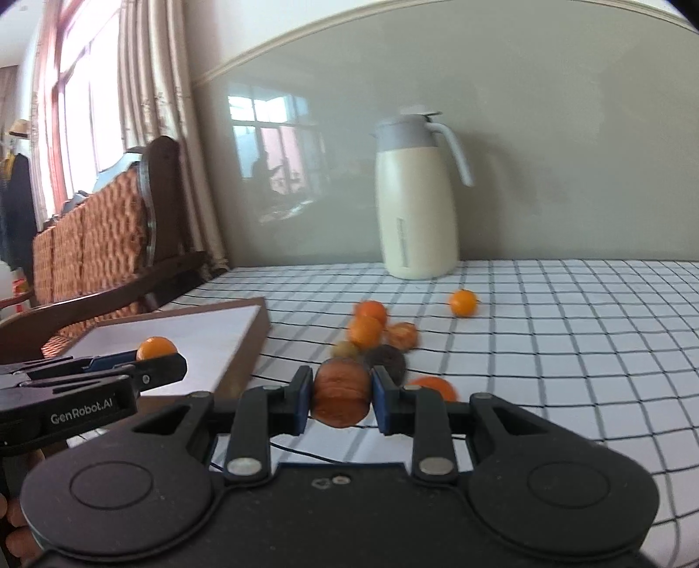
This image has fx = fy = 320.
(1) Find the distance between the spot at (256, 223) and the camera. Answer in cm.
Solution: Maybe 79.3cm.
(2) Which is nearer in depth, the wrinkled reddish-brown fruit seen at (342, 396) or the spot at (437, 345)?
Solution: The wrinkled reddish-brown fruit seen at (342, 396) is closer to the camera.
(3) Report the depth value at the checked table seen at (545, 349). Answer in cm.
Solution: The camera is 28.1cm from the checked table seen at (545, 349).
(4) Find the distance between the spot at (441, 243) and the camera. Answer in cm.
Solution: Its depth is about 50.5cm.
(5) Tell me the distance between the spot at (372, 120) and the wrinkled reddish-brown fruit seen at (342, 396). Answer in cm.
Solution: Somewhere around 61.4cm.
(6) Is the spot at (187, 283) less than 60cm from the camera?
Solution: No
